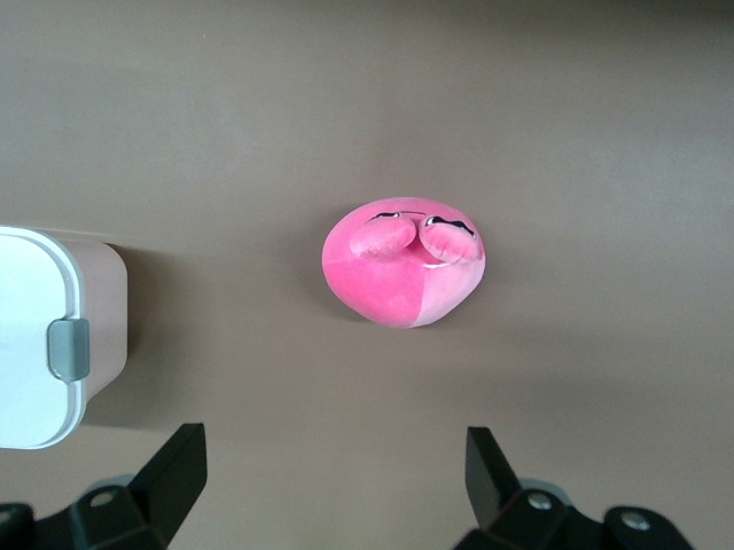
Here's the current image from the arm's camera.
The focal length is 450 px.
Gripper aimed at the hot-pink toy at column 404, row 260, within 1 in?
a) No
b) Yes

a

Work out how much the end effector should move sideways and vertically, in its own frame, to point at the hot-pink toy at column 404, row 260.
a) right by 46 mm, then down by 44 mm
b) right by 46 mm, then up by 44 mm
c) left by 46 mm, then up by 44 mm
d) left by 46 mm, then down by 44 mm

b

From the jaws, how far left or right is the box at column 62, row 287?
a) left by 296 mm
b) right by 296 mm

a

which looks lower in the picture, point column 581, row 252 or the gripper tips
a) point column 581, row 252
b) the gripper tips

b

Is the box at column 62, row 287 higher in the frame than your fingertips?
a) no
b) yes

b

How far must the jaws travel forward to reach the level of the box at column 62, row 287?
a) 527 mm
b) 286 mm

b

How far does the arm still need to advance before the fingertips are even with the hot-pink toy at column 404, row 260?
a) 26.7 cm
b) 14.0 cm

a

